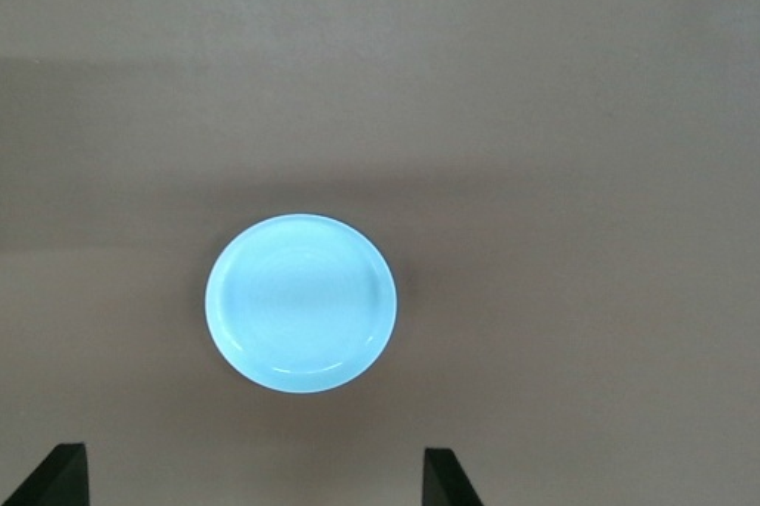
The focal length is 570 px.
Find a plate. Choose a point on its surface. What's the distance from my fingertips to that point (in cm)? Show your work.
Where the fingertips would meet: pixel (261, 462), depth ≈ 16.4 cm
Plate: pixel (300, 289), depth ≈ 56.3 cm
Forward = object depth − fingertip depth = 56.3 − 16.4 = 39.9 cm
Right of the fingertips ≈ 1.2 cm
Down from the fingertips ≈ -2.5 cm
Distance = √(forward² + right² + down²) = √(39.9² + 1.2² + (-2.5)²) = 40.0 cm
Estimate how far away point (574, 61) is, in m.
0.506
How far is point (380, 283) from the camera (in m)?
0.550
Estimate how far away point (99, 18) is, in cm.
50.0
